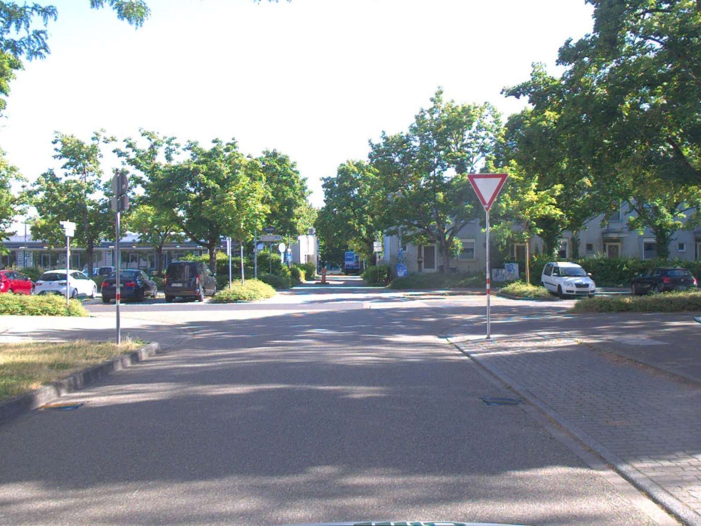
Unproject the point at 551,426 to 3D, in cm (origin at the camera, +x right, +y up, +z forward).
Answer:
(194, -150, 679)

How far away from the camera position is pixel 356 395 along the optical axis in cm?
837

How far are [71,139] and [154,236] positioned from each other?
18099 mm

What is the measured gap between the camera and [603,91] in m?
16.9

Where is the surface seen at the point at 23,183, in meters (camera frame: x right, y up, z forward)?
(-20.83, 4.82, 45.73)

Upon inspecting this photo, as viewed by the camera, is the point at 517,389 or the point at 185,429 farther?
the point at 517,389

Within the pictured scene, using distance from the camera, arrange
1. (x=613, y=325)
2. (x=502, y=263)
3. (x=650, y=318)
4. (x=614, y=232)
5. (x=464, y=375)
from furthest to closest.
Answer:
(x=614, y=232)
(x=502, y=263)
(x=650, y=318)
(x=613, y=325)
(x=464, y=375)

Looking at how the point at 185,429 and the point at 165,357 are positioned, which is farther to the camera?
the point at 165,357

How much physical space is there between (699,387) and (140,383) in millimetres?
7091

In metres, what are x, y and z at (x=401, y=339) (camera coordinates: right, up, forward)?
(1.06, -1.51, 14.66)

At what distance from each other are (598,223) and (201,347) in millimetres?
43898

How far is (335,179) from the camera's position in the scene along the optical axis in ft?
255

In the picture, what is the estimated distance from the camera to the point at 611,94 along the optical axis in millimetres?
17772

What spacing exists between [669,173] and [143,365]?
13163mm

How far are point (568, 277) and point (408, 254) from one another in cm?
2018

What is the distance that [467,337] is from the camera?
14.8 m

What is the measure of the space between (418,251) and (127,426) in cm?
4566

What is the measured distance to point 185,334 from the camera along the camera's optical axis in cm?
1695

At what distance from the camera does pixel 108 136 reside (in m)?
41.6

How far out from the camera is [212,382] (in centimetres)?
953

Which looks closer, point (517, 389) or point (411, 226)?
point (517, 389)

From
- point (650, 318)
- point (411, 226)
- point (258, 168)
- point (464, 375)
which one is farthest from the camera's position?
point (411, 226)

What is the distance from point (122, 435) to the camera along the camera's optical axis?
6611mm
